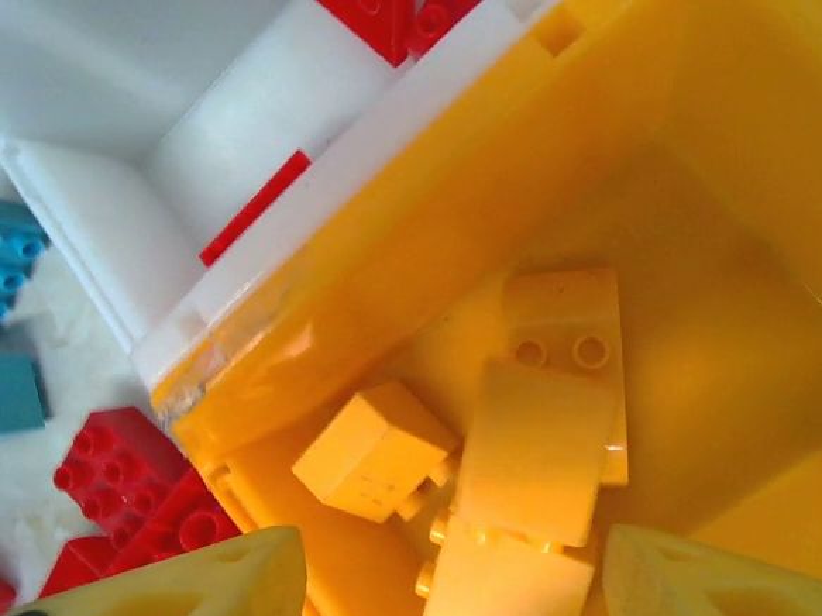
The white bin at (212, 127) would fall on which page of a book spread, right or left, if the image is printed mirrored?
A: left
B: right
B
Suppose a camera move to centre the orange-yellow bin at (663, 171) is too large. Which side of centre will the orange-yellow bin at (663, 171) end up on, right or left?
A: right
B: left
B
Pushing it away from the image centre, which direction does the white bin at (212, 127) go: left or right?
A: right
B: left
B
